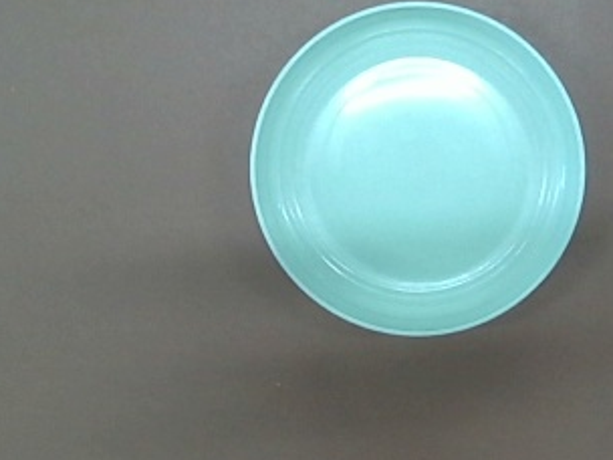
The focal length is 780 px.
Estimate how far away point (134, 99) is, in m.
0.481
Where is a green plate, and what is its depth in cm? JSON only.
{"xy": [420, 146], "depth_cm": 47.9}
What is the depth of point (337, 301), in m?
0.479
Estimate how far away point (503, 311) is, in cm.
47.5
